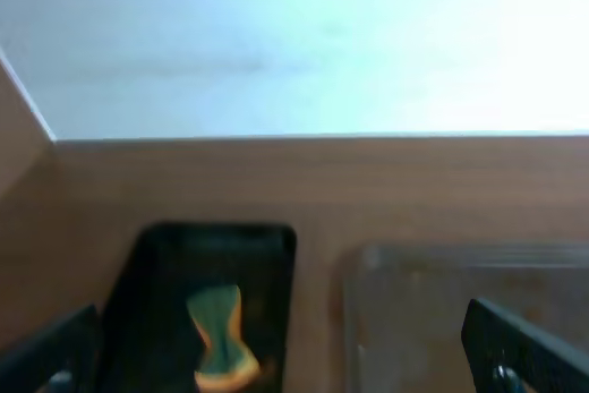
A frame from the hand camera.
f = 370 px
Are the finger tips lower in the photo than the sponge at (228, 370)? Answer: no
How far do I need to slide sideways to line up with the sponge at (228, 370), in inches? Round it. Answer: left 2
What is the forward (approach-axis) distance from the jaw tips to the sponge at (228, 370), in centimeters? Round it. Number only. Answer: 15
